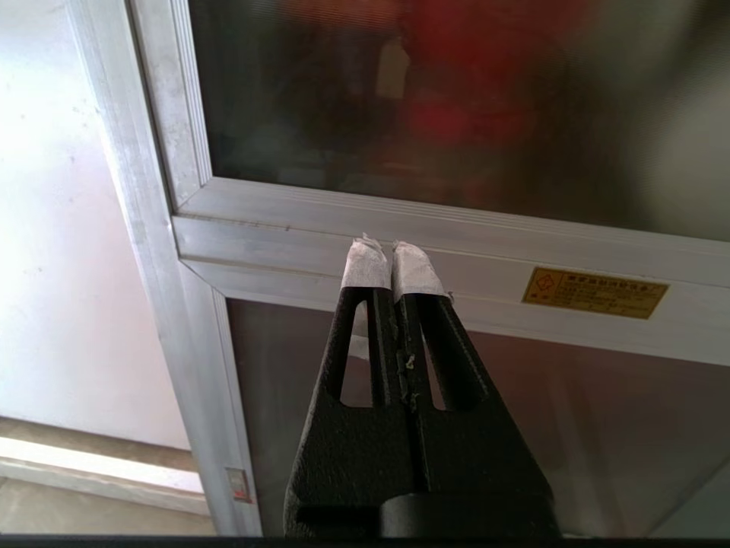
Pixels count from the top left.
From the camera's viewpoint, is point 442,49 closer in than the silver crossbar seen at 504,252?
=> Yes.
